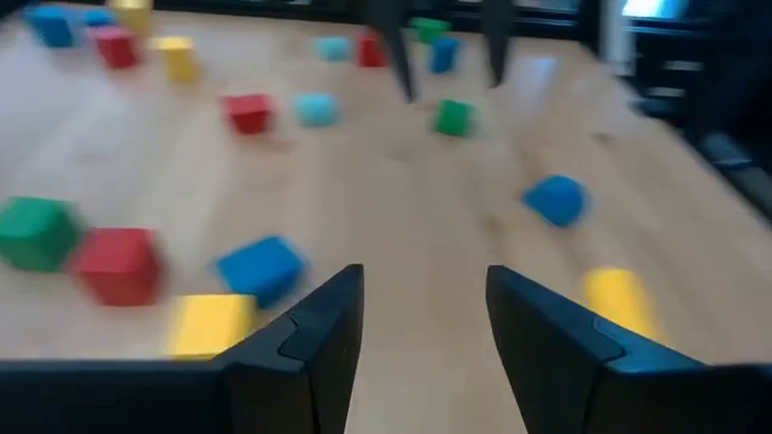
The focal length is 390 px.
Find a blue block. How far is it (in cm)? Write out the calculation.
Pixel: (261, 270)
Endpoints: (246, 246), (281, 295)
Size in pixels = √((281 − 246)² + (295 − 246)²) = 60 px
Actual size ≈ 3.3 cm
Depth = focal length × actual size ÷ size in pixels = 390 × 3.3 ÷ 60 = 21.4 cm
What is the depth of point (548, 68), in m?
0.490
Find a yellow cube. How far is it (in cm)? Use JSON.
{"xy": [215, 317], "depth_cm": 17.6}
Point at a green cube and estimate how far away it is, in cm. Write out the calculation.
Pixel: (41, 230)
Endpoints: (38, 271), (43, 198)
Size in pixels = √((43 − 38)² + (271 − 198)²) = 73 px
Actual size ≈ 4.0 cm
Depth = focal length × actual size ÷ size in pixels = 390 × 4.0 ÷ 73 = 21.4 cm
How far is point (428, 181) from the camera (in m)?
0.307
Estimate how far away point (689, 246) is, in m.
0.282
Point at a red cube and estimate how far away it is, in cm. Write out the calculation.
Pixel: (116, 259)
Endpoints: (115, 229), (115, 305)
Size in pixels = 305 − 229 = 76 px
Actual size ≈ 4.0 cm
Depth = focal length × actual size ÷ size in pixels = 390 × 4.0 ÷ 76 = 20.5 cm
